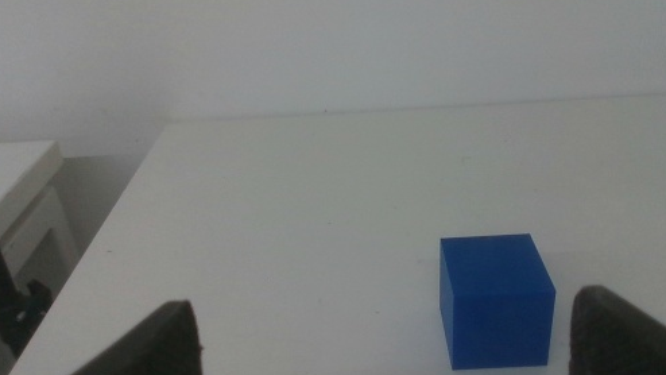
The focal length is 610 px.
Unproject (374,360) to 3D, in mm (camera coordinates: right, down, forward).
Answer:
(22, 94, 332)

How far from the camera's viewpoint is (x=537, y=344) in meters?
0.306

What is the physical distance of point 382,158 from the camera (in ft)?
1.759

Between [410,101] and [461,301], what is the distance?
0.360 meters

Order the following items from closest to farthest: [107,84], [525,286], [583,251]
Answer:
[525,286] < [583,251] < [107,84]

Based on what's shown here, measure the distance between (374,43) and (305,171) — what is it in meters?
0.156

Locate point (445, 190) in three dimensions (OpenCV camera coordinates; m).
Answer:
(0.089, 0.003, 0.479)

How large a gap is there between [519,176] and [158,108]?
14.40 inches

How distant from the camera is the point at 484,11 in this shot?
1.886ft

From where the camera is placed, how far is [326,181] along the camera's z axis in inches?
20.11

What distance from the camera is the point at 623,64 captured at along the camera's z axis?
0.596 m

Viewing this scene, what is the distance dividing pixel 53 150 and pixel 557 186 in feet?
1.533

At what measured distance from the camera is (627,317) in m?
0.097

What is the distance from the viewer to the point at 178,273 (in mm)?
418

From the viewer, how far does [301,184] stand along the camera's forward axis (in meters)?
0.510

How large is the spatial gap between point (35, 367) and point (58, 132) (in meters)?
0.357

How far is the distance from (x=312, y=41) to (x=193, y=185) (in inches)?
7.26

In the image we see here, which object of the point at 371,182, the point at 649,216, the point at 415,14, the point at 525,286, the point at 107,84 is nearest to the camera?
the point at 525,286

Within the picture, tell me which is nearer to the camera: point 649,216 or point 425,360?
point 425,360

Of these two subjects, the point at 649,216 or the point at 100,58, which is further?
the point at 100,58

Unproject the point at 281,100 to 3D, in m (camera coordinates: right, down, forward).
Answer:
(-0.053, -0.089, 0.625)

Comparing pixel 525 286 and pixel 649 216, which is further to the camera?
pixel 649 216

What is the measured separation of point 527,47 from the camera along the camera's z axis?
1.939 ft
